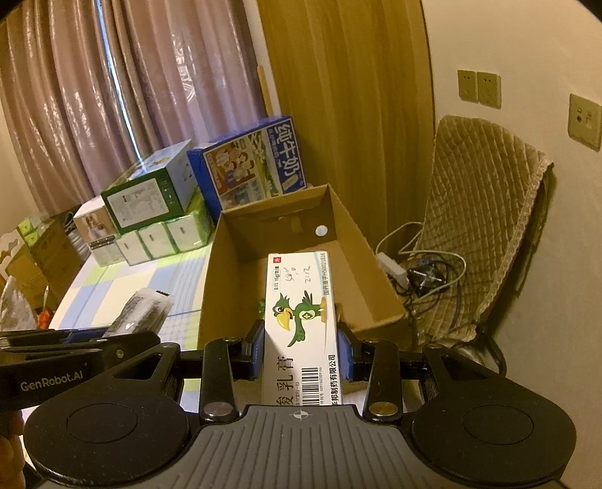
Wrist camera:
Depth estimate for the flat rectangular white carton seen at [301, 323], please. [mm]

approximately 137 millimetres

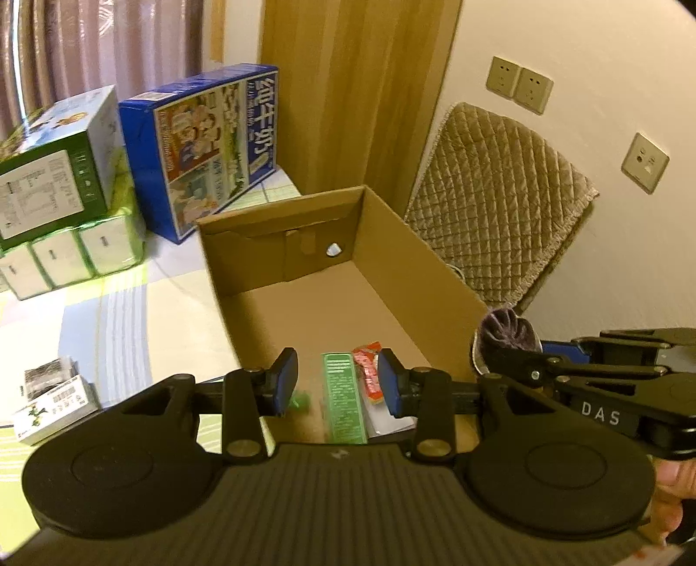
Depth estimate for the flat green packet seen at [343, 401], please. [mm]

approximately 280 millimetres

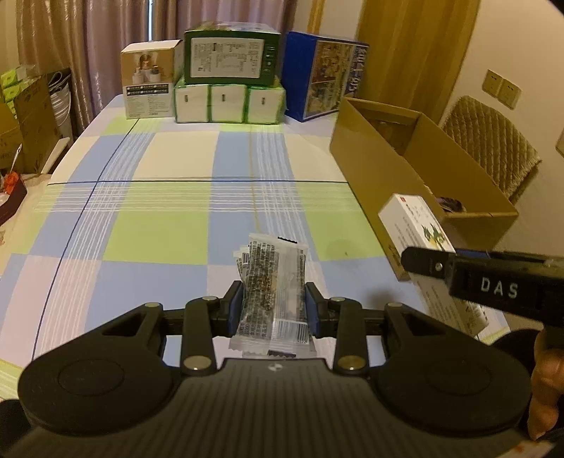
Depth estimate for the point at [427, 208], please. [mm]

approximately 200 millimetres

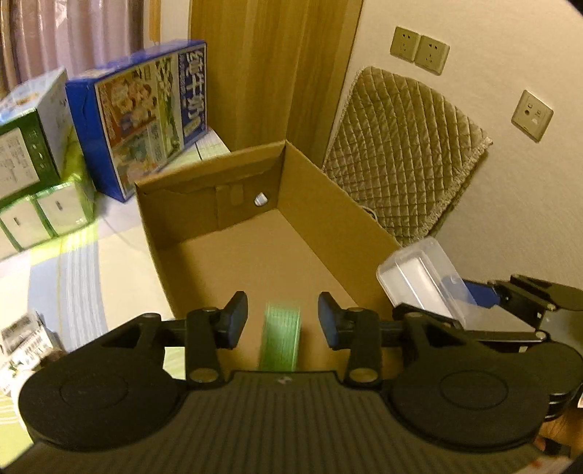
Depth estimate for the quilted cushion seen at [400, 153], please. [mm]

approximately 653 millimetres

